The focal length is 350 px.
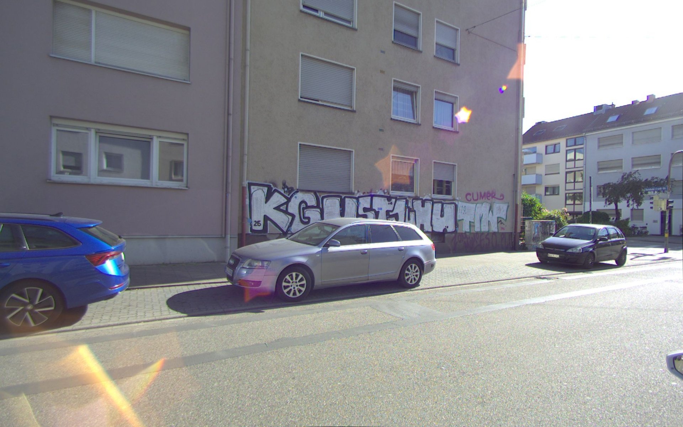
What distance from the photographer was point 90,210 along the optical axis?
842cm

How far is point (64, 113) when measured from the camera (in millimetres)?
8153

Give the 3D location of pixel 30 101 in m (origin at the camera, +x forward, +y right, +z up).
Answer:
(7.82, -7.01, 2.45)

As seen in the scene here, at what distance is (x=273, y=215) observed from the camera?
425 inches

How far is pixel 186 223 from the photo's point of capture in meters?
9.49

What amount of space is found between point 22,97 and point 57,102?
611 millimetres

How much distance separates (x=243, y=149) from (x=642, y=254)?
17324 mm

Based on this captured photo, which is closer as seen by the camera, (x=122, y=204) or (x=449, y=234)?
(x=122, y=204)

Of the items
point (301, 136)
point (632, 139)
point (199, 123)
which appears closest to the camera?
point (199, 123)

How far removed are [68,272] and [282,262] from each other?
3035mm

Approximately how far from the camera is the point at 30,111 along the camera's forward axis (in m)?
7.83

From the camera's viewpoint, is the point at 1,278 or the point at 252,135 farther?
the point at 252,135

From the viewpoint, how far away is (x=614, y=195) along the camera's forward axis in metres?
33.7

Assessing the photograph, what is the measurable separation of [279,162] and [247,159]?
976 millimetres

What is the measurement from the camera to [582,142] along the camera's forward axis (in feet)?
145

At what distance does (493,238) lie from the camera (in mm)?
16186

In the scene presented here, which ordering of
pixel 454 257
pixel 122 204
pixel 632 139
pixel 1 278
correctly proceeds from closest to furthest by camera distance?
pixel 1 278, pixel 122 204, pixel 454 257, pixel 632 139

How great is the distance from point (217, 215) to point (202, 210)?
0.41m

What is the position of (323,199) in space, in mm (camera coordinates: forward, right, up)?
(11619, -685, 518)

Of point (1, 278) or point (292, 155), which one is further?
point (292, 155)

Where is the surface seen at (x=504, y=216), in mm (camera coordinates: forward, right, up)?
(16497, 7540, -18)

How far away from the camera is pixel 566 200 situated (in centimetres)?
4708

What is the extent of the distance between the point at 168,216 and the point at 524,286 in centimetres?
892
